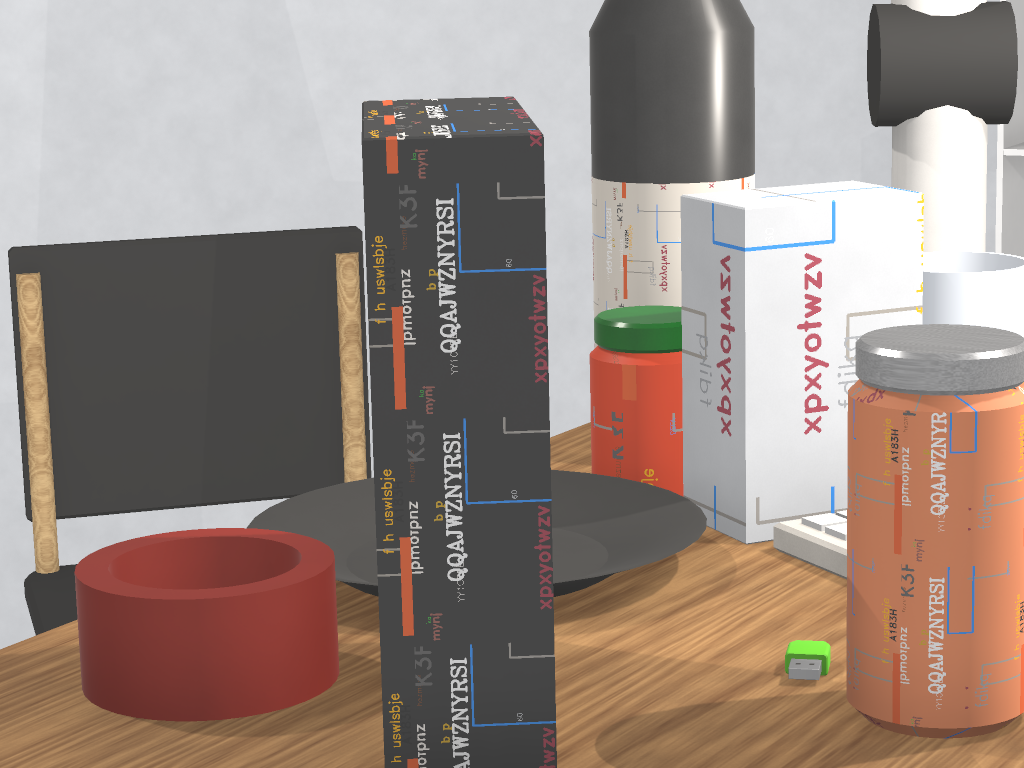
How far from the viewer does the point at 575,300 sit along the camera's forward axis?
3.904 meters

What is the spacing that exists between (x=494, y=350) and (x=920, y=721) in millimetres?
208

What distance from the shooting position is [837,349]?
1.110 m

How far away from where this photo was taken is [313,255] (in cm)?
282.2

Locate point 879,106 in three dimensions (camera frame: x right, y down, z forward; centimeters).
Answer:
(22.9, -17.3, 145.8)

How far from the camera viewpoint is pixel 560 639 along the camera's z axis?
973mm

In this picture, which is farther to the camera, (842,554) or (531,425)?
(842,554)

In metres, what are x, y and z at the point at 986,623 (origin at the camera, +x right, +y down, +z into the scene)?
(0.169, 0.086, 0.836)

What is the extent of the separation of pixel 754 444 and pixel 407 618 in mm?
328

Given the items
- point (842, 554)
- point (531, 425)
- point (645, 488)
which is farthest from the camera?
point (645, 488)

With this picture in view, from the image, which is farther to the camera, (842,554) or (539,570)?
(842,554)

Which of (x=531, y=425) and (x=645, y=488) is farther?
(x=645, y=488)

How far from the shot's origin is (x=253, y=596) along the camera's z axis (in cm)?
88.2

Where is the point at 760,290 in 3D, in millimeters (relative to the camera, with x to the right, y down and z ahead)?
(115, -43, 1087)

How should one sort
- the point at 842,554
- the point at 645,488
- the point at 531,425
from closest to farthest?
the point at 531,425 → the point at 842,554 → the point at 645,488

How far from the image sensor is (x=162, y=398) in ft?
9.202

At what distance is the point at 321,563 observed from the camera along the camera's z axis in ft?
3.018

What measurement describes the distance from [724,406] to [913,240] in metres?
0.121

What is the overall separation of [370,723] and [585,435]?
48.4 cm

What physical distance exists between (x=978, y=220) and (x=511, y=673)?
753 millimetres

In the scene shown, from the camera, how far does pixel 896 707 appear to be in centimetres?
84.7

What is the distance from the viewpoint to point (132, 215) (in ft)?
12.060

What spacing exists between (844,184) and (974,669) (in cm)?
37.4
